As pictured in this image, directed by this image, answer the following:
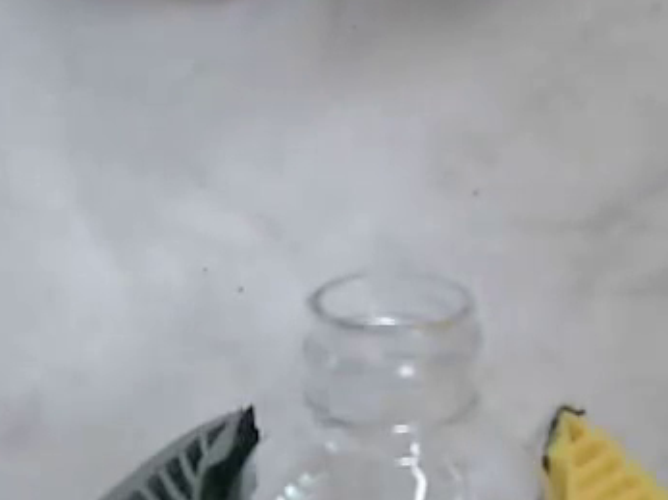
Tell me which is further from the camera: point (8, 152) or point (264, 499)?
point (8, 152)

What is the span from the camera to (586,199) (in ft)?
0.498

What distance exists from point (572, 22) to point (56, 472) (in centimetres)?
12.7

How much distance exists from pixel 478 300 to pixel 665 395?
35mm

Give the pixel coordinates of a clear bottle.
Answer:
(393, 475)

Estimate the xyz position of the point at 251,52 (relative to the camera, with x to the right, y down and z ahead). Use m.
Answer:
(-0.016, -0.037, 0.167)

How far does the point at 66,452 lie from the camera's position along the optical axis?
0.166 metres

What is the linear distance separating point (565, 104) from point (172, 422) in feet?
0.302

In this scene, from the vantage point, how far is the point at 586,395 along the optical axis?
148 mm

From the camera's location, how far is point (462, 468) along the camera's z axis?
0.128 meters

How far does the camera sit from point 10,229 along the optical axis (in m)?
0.173

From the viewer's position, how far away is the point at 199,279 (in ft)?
0.540

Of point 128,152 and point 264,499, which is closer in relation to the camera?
point 264,499

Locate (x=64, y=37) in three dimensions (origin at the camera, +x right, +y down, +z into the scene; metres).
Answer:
(-0.053, -0.042, 0.175)

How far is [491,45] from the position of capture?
158 mm

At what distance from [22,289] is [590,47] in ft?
0.379

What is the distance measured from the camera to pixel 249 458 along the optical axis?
0.402ft
